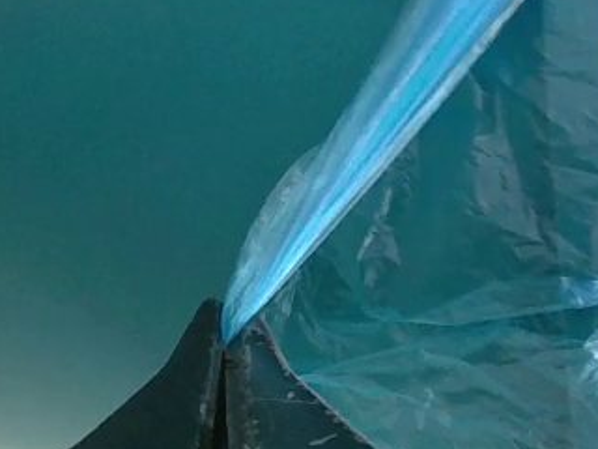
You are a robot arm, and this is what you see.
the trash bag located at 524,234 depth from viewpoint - 6 inches
